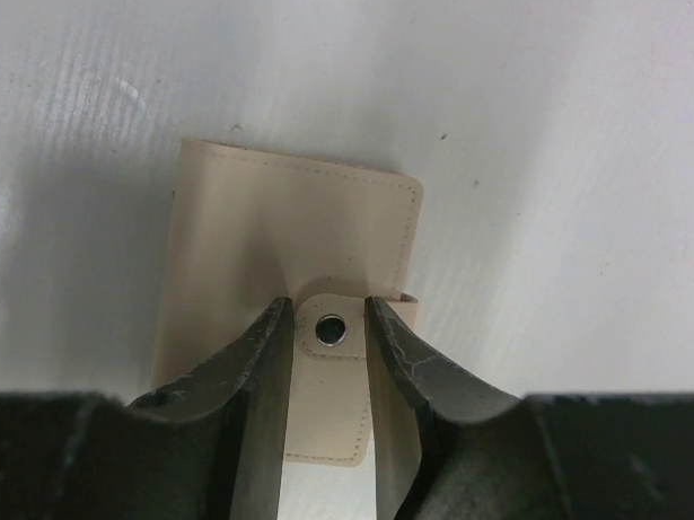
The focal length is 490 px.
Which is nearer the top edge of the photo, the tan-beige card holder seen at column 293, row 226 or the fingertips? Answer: the tan-beige card holder seen at column 293, row 226
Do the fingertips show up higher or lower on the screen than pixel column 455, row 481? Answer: higher
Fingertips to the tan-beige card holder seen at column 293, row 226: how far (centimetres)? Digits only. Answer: 2.6
